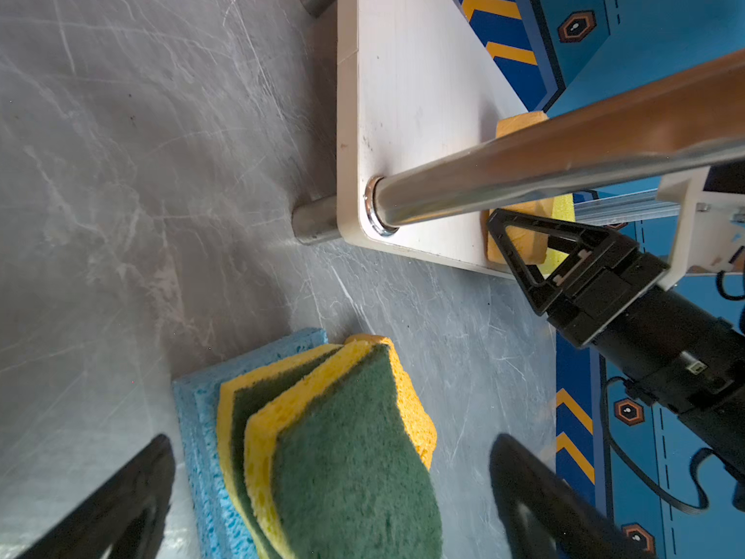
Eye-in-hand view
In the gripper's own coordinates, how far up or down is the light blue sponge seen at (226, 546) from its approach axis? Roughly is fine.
down by 3 inches

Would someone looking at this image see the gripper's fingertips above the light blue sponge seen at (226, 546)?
yes

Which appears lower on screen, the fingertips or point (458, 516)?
point (458, 516)

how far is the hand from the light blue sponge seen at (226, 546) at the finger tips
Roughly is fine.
4 inches

